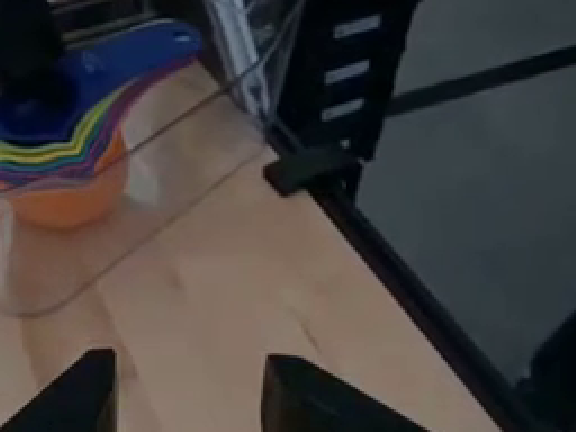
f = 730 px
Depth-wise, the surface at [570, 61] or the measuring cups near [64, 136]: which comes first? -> In the comparison between the surface at [570, 61] and the measuring cups near [64, 136], the closer to the camera is the measuring cups near [64, 136].
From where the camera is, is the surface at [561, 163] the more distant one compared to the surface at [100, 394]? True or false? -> True
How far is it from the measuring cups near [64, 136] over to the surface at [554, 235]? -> The distance from the measuring cups near [64, 136] to the surface at [554, 235] is 1.55 m.
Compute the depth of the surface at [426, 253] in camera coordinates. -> Looking through the camera, the surface at [426, 253] is about 1.70 m away.
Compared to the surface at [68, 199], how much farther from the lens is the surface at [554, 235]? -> Relative to the camera, the surface at [554, 235] is deeper than the surface at [68, 199] by 1.34 m.
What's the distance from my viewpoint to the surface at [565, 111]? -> The surface at [565, 111] has a depth from the camera of 2.13 m.
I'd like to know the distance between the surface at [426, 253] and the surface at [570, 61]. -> As the crow flies, the surface at [426, 253] to the surface at [570, 61] is 0.94 m.
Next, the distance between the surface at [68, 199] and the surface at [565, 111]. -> The real-world distance between the surface at [68, 199] and the surface at [565, 111] is approximately 1.92 m.
